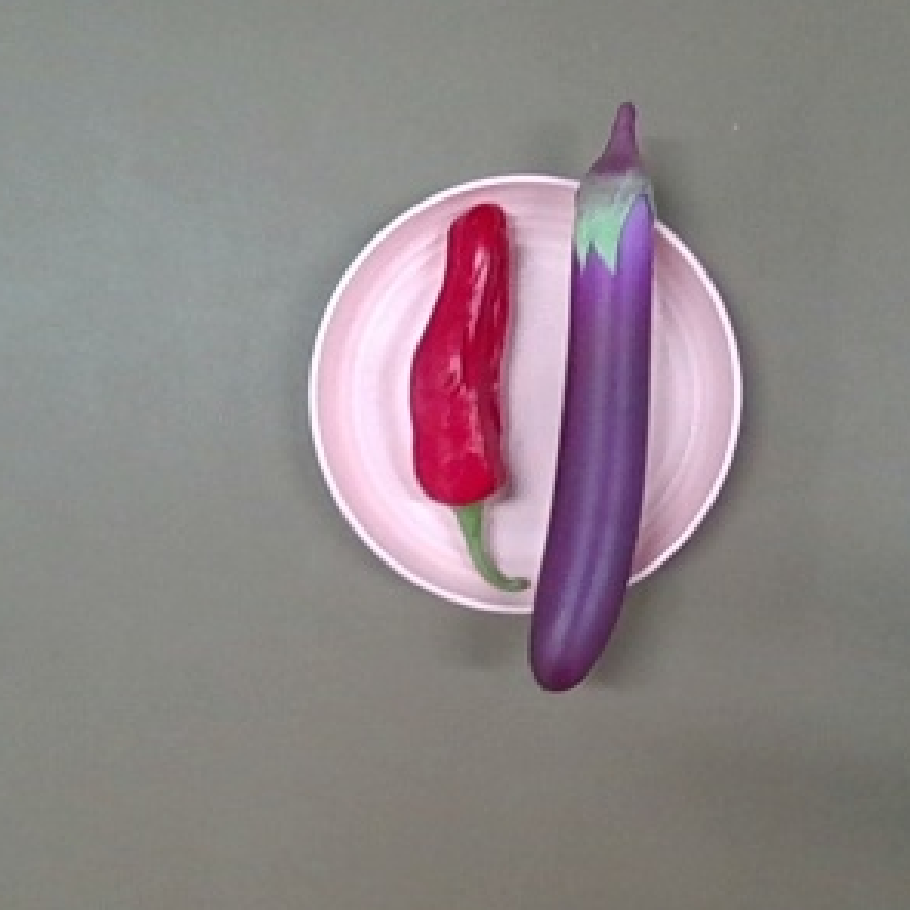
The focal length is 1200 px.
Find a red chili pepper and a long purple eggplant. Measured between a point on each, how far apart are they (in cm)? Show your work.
Red chili pepper: pixel (458, 359), depth ≈ 53.2 cm
Long purple eggplant: pixel (609, 353), depth ≈ 50.7 cm
Offset across the image ≈ 6.5 cm
Depth offset = 53.2 - 50.7 = 2.5 cm
Distance = √(offset across the image² + depth offset²) = √(6.5² + 2.5²) = 7.0 cm
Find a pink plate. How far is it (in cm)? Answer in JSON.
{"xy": [362, 421], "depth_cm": 56.6}
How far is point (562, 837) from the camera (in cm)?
60.3
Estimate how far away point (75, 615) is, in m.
0.60
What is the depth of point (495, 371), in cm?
54.5
